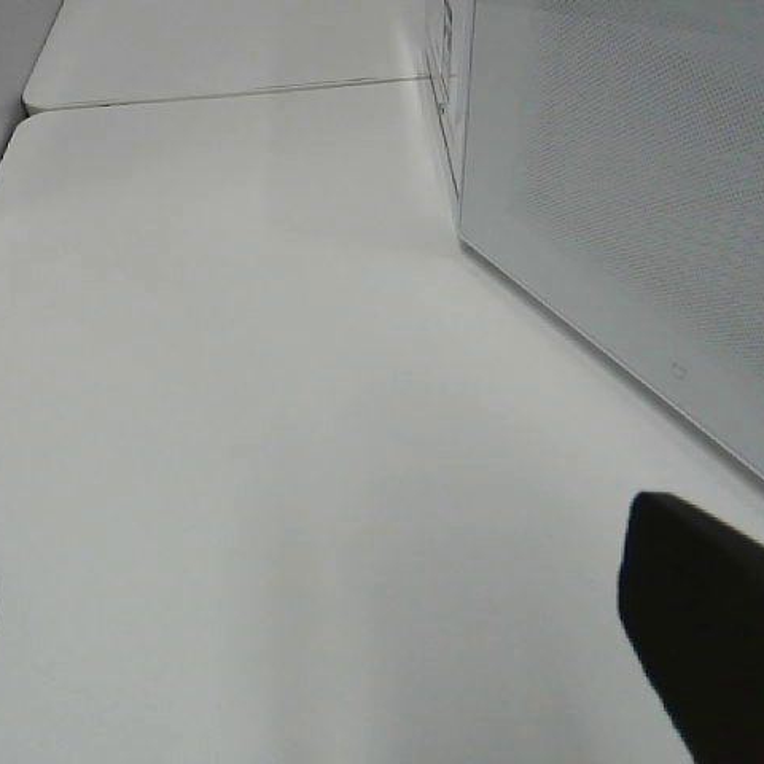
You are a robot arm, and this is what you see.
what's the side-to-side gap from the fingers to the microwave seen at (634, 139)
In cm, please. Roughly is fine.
right: 15

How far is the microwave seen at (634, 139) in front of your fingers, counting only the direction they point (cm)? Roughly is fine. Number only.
27

